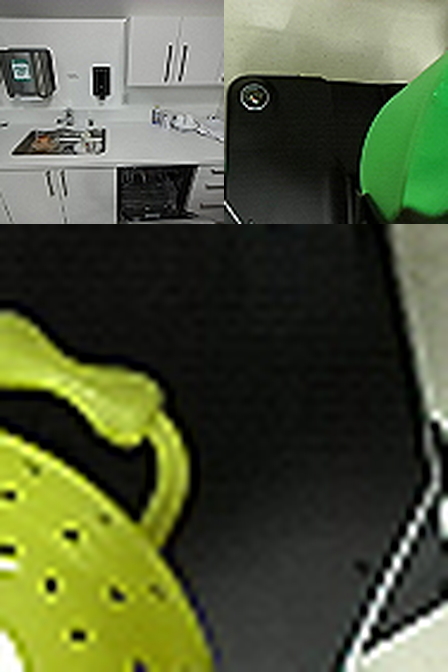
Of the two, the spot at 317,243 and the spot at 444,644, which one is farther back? the spot at 444,644
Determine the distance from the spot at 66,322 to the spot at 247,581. ~19.4 cm
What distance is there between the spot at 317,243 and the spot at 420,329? ~29.6 cm
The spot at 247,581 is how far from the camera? ~40.5 cm
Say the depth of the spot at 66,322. ~44.1 cm
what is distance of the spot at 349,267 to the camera ~41.9 cm
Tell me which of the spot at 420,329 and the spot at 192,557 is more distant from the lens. the spot at 420,329
